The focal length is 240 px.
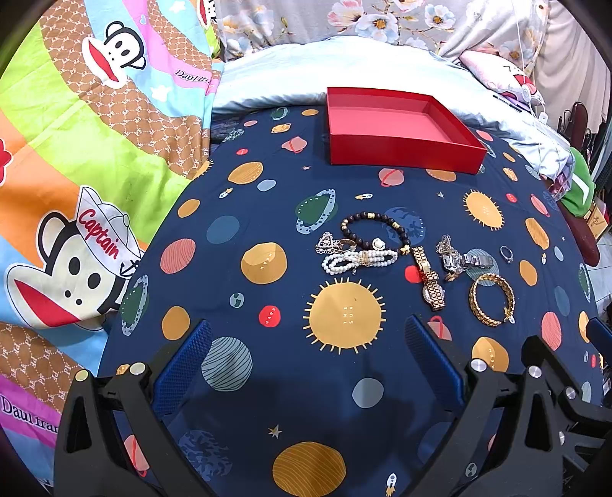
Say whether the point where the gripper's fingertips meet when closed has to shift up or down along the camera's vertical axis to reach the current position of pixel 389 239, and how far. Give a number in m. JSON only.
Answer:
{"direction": "up", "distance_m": 0.044}

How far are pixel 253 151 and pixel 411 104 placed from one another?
358 millimetres

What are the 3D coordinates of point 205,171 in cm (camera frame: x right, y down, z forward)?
(-16.2, -12.5, 34.1)

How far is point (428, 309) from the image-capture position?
187 mm

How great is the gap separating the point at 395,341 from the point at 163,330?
21.3 centimetres

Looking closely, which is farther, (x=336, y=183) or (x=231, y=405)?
(x=336, y=183)

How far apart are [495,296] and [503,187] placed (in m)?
0.22

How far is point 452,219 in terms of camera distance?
0.24 metres

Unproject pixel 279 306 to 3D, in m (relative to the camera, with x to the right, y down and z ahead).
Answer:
(-0.023, 0.050, 0.202)

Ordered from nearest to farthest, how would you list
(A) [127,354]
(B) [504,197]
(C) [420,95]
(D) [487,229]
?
(A) [127,354]
(D) [487,229]
(B) [504,197]
(C) [420,95]

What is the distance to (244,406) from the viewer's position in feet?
0.49

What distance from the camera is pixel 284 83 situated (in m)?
0.47

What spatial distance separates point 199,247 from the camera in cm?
24.7

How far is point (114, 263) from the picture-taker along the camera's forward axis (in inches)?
9.95

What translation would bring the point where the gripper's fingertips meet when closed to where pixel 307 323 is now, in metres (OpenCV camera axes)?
(0.001, 0.028, 0.060)

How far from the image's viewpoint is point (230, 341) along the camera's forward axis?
18.4cm

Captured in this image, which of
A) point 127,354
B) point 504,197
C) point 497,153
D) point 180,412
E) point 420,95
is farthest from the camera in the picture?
point 420,95

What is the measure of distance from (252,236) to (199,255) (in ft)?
0.21

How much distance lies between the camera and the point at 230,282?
8.59 inches

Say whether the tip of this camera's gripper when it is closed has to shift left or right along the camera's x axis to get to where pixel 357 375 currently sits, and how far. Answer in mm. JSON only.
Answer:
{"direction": "right", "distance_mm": 40}

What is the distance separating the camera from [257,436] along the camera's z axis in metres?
0.14

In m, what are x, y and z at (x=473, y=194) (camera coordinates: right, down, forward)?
(0.235, -0.076, 0.265)

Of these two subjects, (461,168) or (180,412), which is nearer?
(180,412)

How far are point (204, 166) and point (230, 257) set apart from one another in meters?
0.20

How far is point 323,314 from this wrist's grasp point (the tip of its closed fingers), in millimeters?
69

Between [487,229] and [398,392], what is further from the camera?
[487,229]

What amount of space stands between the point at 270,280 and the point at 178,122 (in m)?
0.42
